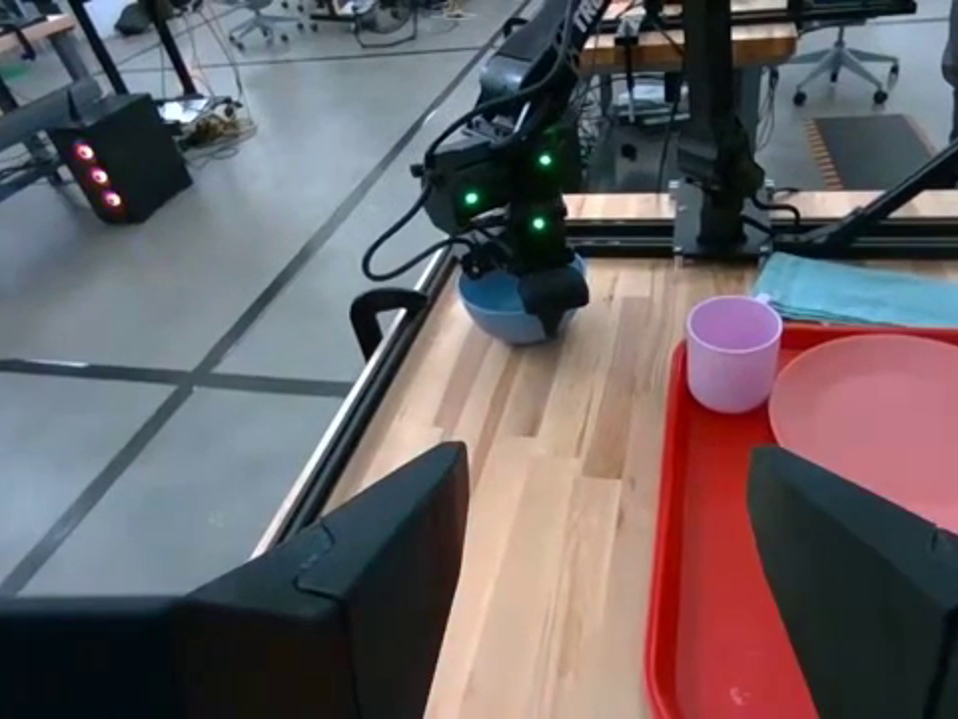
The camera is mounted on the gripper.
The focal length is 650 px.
> Splitting the image down the middle and listing items per half, on which half's list, left or right, does the napkin @ column 819, row 290 appear?
Right.
> Which way should the mug slide to get farther from the centre of the photo, left or right?
Right.
